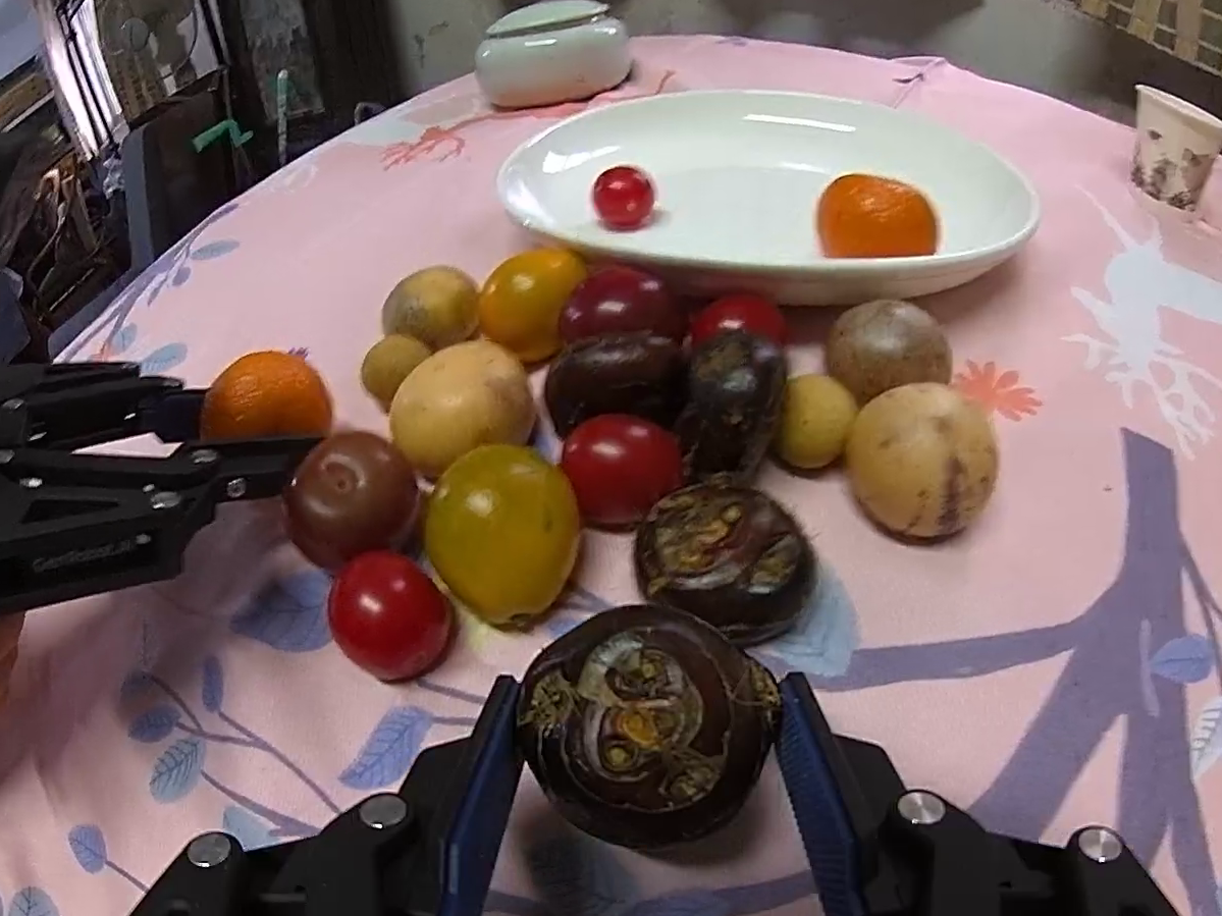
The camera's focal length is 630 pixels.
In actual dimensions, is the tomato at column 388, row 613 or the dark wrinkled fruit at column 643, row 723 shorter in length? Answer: The tomato.
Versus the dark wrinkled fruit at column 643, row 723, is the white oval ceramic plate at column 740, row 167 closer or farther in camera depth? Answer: Farther.
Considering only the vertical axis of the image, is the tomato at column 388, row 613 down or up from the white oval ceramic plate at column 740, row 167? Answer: Down.
